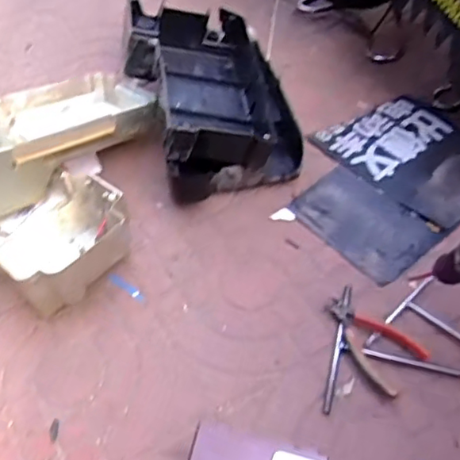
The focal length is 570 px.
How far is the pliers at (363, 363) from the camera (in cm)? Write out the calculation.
Edge pixels: (330, 302), (329, 400)
Physical size across the line of sight ≈ 13.2 cm
Size in the image = √((330 − 329)² + (400 − 302)²) = 98 px
Depth = focal length × physical size / size in the image = 570 × 13.2 / 98 = 76.8 cm
